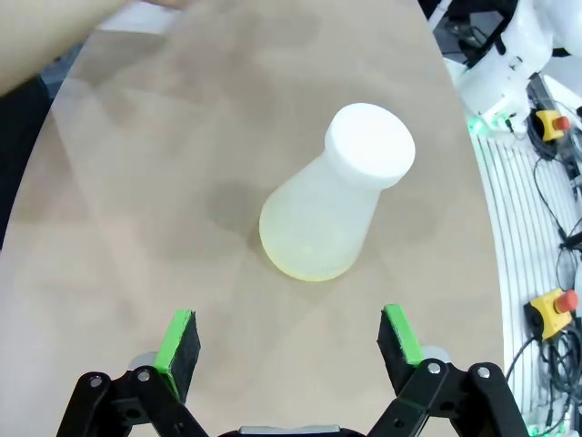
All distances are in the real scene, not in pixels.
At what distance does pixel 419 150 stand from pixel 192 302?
0.331 meters

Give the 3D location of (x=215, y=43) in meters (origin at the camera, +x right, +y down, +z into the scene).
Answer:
(-0.102, -0.257, 0.412)

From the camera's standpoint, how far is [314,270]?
29.5 cm

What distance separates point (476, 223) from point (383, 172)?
0.288 metres

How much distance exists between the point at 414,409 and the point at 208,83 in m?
0.406

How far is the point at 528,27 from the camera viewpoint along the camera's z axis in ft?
1.420

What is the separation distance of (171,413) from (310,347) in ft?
0.759

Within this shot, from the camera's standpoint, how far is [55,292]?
26.5 centimetres

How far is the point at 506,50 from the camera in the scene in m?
0.497

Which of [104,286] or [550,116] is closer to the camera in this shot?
[104,286]

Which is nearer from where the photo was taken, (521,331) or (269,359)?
(269,359)

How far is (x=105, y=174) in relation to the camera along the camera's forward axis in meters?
0.318

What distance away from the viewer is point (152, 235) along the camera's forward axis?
0.305 m

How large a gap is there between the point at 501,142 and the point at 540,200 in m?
0.168

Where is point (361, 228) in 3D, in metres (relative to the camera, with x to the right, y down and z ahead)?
(0.054, 0.003, 0.239)

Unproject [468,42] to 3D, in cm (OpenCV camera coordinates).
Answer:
(141.3, -142.1, 202.1)

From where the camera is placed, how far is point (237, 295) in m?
0.300

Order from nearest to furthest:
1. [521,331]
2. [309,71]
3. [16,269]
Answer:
1. [16,269]
2. [309,71]
3. [521,331]

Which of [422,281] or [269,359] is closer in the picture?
[269,359]

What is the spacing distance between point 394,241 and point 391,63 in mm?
298

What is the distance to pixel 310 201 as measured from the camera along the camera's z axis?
0.726 feet

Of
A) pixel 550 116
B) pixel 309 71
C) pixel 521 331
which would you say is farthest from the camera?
pixel 550 116

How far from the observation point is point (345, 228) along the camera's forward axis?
0.749ft
